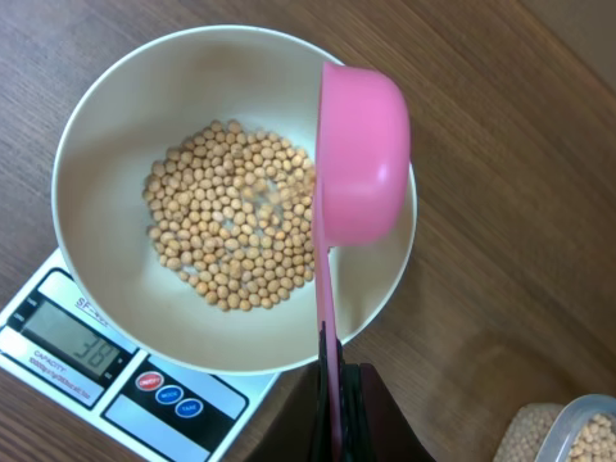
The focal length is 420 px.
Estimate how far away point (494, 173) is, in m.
0.359
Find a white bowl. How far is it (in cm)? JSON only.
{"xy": [223, 72], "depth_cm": 22.8}
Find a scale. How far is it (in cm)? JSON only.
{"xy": [175, 411], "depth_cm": 24.8}
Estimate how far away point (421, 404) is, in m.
0.311
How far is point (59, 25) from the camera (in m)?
0.278
